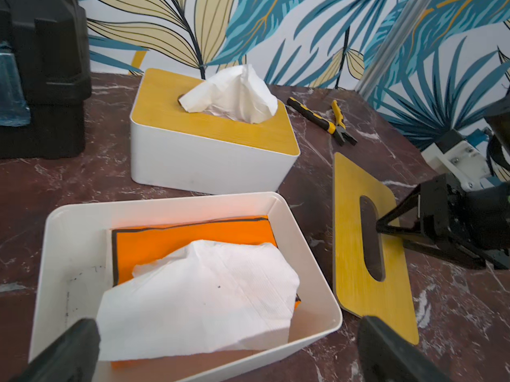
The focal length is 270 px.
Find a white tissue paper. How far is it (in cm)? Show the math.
Location: (210, 299)
Endpoints: (99, 305), (296, 289)
Size in pixels = sqrt((296 - 99)^2 + (305 - 289)^2) = 198 px
Actual size: about 14.4 cm
Depth = focal length * actual size / size in pixels = 270 * 14.4 / 198 = 19.6 cm
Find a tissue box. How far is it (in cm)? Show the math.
Location: (202, 152)
Endpoints: (131, 123), (299, 151)
Size in pixels = sqrt((299 - 131)^2 + (151 - 123)^2) = 170 px
Actual size: about 20.5 cm
Depth = focal length * actual size / size in pixels = 270 * 20.5 / 170 = 32.6 cm
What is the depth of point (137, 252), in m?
0.220
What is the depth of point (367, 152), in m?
0.591
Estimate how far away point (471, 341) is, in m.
0.349
